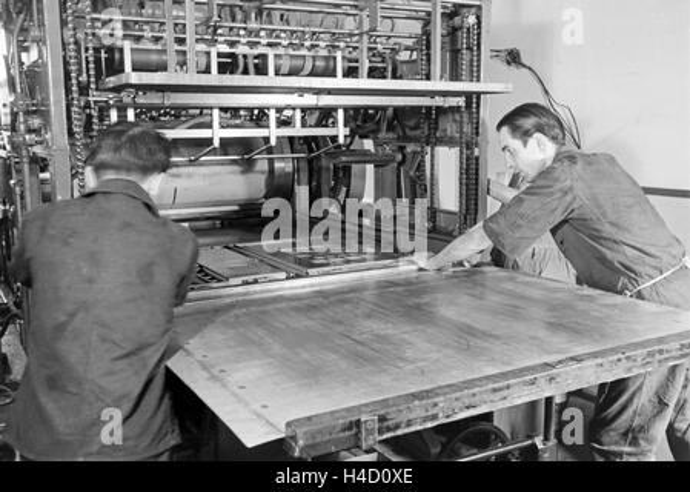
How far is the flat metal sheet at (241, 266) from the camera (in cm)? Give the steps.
Opposite edges: (196, 273), (287, 273)
Actual span: about 32.2 cm
Span in pixels = 287 - 196 = 91 px
Focal length: about 700 px
Distance = focal length * actual span / span in pixels = 700 * 32.2 / 91 = 247.7 cm
